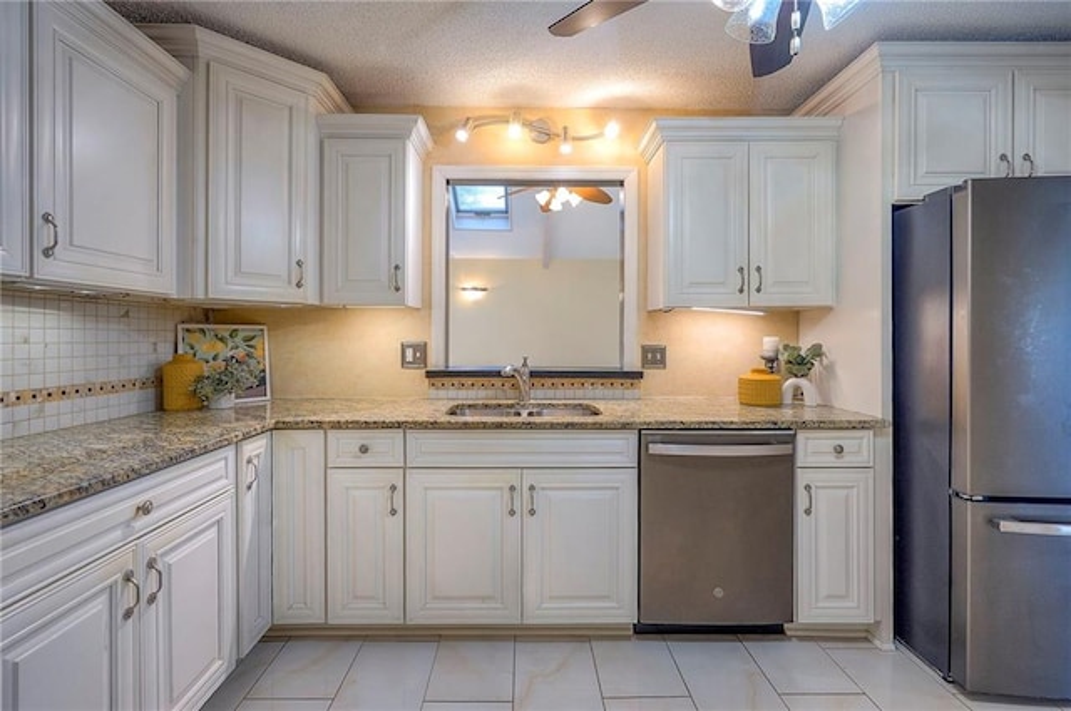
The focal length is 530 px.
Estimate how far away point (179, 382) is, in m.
2.25
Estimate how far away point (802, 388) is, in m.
2.40
